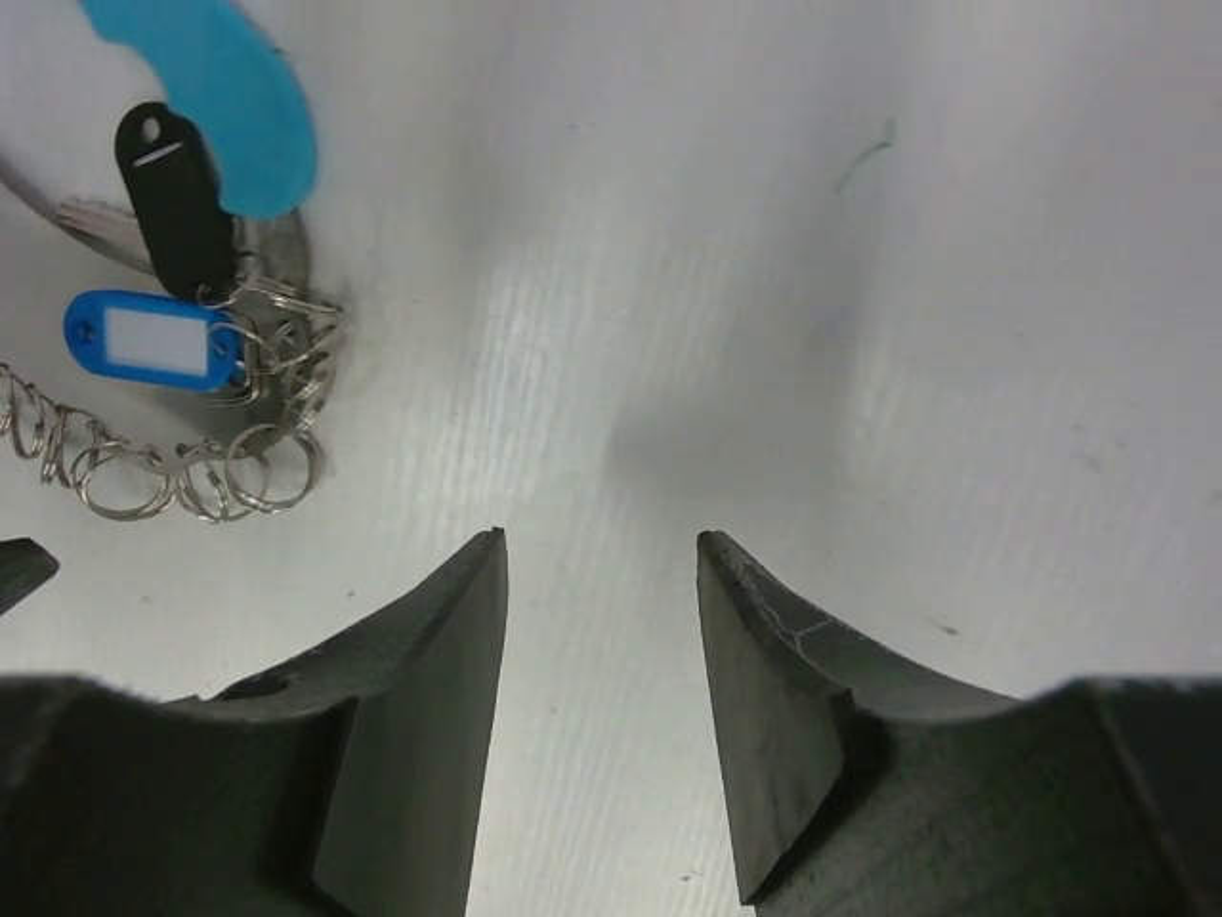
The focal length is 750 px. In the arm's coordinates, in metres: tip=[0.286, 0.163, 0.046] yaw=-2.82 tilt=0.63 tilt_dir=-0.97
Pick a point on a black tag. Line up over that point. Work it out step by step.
Black tag: at (159, 144)
Spot straight below the gripper: (632, 487)
Error right in the image ≈ -0.116 m
Error up in the image ≈ 0.082 m
Image right, in the arm's axes = (cos(yaw), sin(yaw)) = (cos(-2.82), sin(-2.82)) = (-0.949, -0.316)
Image up, in the arm's axes = (-sin(yaw), cos(yaw)) = (0.316, -0.949)
Move = error right × image right + error up × image up = -0.116 × (-0.949, -0.316) + 0.082 × (0.316, -0.949) = (0.136, -0.041) m
Target = tip + move = (0.286, 0.163) + (0.136, -0.041) = (0.422, 0.122) m
Distance to move = √(0.136² + (-0.041)²) = 0.142 m
Lined up before moving (within 0.02 m)? 0.142 ≥ 0.02, so no
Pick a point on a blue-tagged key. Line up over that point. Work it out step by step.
Blue-tagged key: at (125, 335)
Spot straight below the gripper: (632, 487)
Error right in the image ≈ -0.130 m
Error up in the image ≈ 0.036 m
Image right, in the arm's axes = (cos(yaw), sin(yaw)) = (cos(-2.82), sin(-2.82)) = (-0.949, -0.316)
Image up, in the arm's axes = (-sin(yaw), cos(yaw)) = (0.316, -0.949)
Move = error right × image right + error up × image up = -0.130 × (-0.949, -0.316) + 0.036 × (0.316, -0.949) = (0.135, 0.007) m
Target = tip + move = (0.286, 0.163) + (0.135, 0.007) = (0.421, 0.170) m
Distance to move = √(0.135² + 0.007²) = 0.135 m
Lined up before moving (within 0.02 m)? 0.135 ≥ 0.02, so no
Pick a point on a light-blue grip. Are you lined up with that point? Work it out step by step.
Light-blue grip: at (226, 81)
Spot straight below the gripper: (632, 487)
Error right in the image ≈ -0.095 m
Error up in the image ≈ 0.094 m
Image right, in the arm's axes = (cos(yaw), sin(yaw)) = (cos(-2.82), sin(-2.82)) = (-0.949, -0.316)
Image up, in the arm's axes = (-sin(yaw), cos(yaw)) = (0.316, -0.949)
Move = error right × image right + error up × image up = -0.095 × (-0.949, -0.316) + 0.094 × (0.316, -0.949) = (0.120, -0.059) m
Target = tip + move = (0.286, 0.163) + (0.120, -0.059) = (0.406, 0.104) m
Distance to move = √(0.120² + (-0.059)²) = 0.134 m
Lined up (within 0.02 m)? 0.134 ≥ 0.02, so no
